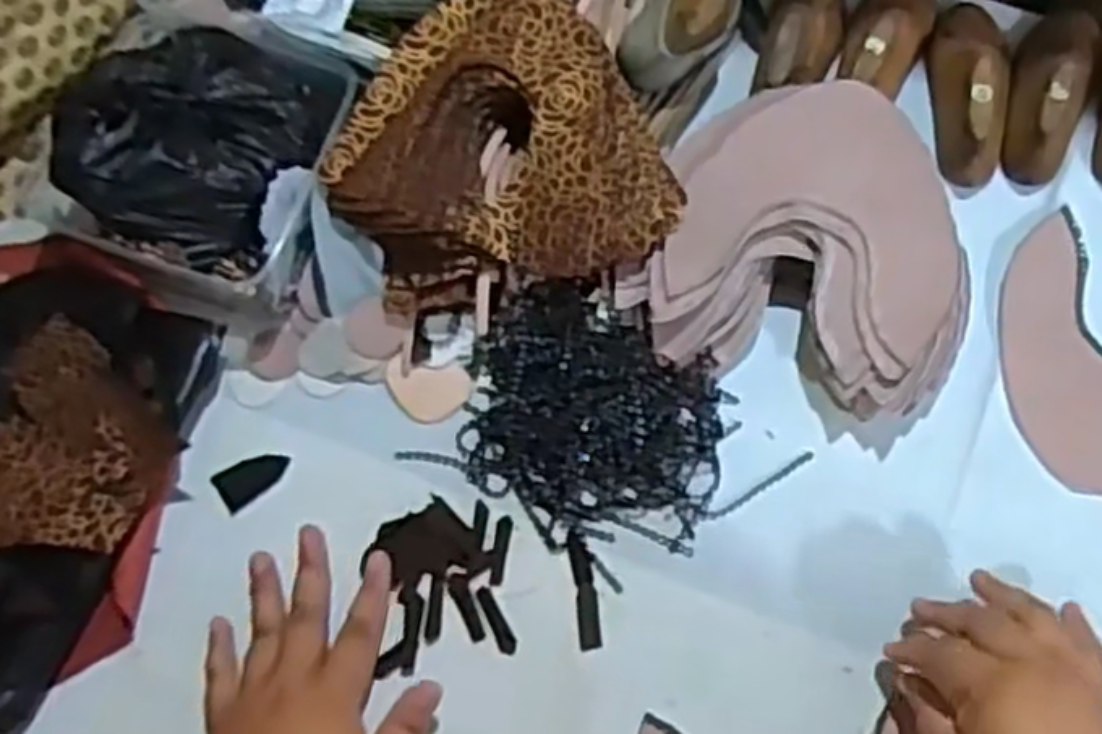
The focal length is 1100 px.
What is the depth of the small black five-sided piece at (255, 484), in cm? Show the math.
Edges: (219, 499), (288, 456)
Actual size ~ 4.7 cm
Apparent size = sqrt((288 - 219)**2 + (499 - 456)**2) = 81 px
Depth = focal length * actual size / apparent size = 1100 * 4.7 / 81 = 63.8 cm
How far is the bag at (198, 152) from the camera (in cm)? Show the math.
Edges: (84, 69), (313, 167)
Actual size ~ 14.5 cm
Apparent size = sqrt((313 - 84)**2 + (167 - 69)**2) = 249 px
Depth = focal length * actual size / apparent size = 1100 * 14.5 / 249 = 64.1 cm
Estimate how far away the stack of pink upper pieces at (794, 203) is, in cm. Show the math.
Edges: (617, 285), (970, 287)
Actual size ~ 21.1 cm
Apparent size = sqrt((970 - 617)**2 + (287 - 285)**2) = 353 px
Depth = focal length * actual size / apparent size = 1100 * 21.1 / 353 = 65.8 cm
